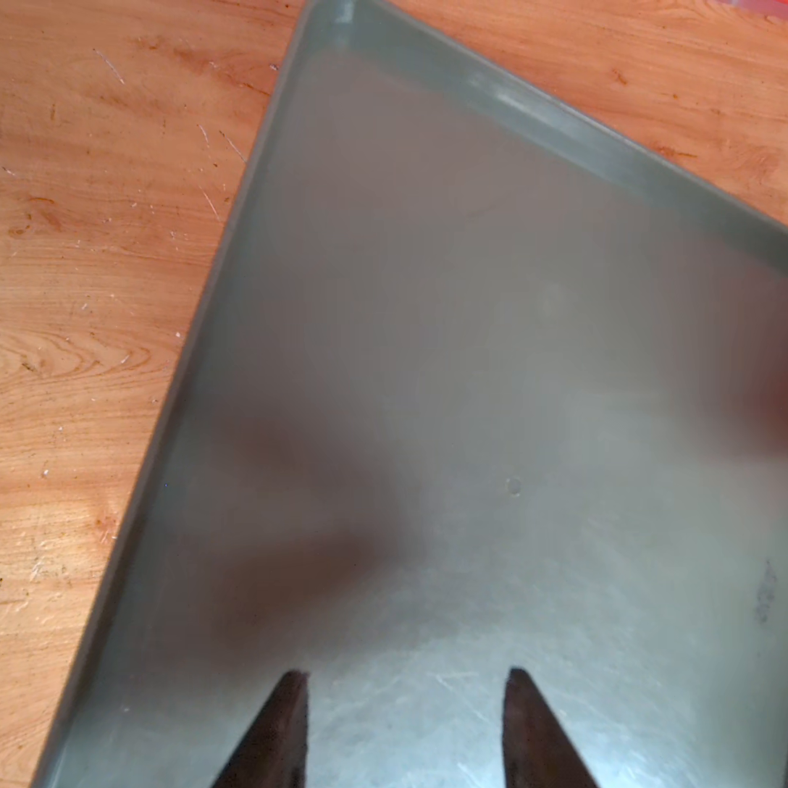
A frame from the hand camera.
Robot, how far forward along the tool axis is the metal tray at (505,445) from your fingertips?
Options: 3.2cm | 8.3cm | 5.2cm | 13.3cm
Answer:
5.2cm
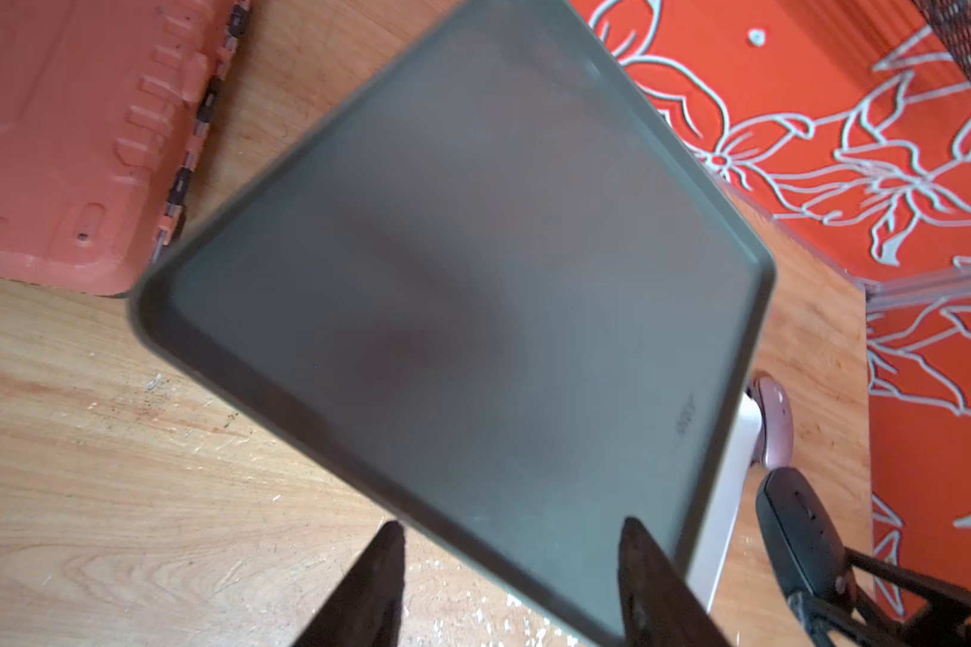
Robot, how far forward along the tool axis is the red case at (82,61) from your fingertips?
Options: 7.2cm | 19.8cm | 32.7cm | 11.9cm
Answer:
19.8cm
